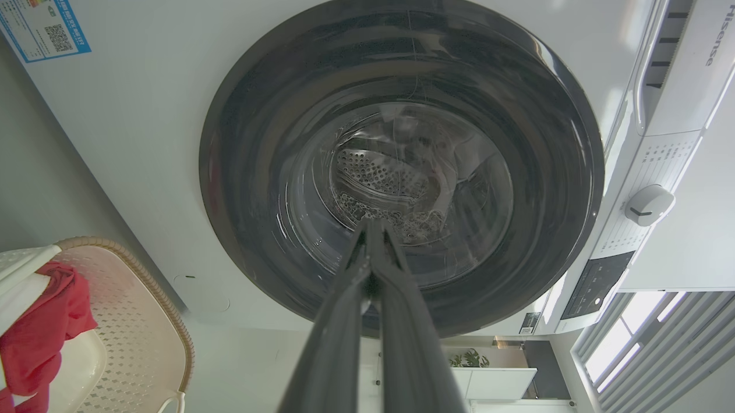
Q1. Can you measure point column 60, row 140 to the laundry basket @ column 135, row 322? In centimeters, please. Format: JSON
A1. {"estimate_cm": 28.0}

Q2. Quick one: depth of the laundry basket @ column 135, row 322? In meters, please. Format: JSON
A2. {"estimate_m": 0.386}

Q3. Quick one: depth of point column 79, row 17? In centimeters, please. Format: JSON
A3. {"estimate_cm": 28.9}

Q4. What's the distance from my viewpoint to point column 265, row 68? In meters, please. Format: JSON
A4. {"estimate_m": 0.284}

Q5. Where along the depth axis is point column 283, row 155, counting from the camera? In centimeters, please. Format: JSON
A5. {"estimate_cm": 34.2}

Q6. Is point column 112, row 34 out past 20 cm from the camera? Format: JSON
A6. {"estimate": true}

